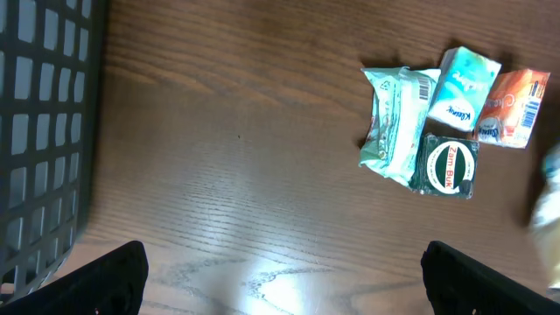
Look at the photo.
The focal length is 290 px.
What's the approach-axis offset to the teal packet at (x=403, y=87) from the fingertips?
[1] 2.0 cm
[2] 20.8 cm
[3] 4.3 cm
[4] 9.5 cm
2
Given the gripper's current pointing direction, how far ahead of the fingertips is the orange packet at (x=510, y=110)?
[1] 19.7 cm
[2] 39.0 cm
1
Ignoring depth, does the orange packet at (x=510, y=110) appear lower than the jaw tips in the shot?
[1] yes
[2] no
2
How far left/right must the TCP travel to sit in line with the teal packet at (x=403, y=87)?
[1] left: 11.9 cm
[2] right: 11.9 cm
2
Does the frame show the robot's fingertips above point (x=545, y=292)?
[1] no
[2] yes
2
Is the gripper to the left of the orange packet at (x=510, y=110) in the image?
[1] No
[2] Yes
2
